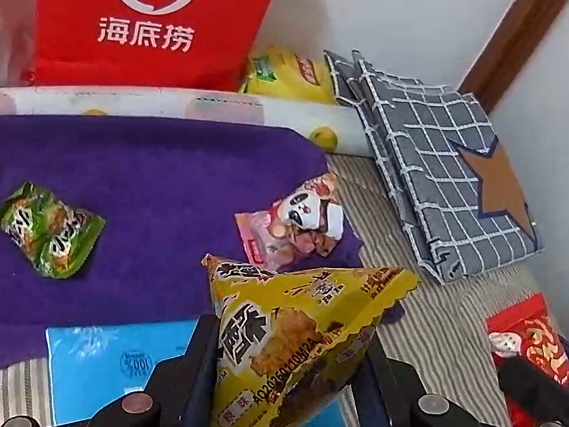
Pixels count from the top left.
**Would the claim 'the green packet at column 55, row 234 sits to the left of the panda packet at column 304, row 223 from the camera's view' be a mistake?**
no

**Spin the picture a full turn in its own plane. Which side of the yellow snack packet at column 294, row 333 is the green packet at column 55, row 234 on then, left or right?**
left

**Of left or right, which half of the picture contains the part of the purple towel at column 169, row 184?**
left

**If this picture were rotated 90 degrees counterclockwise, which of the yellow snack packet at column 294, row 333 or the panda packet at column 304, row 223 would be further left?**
the panda packet

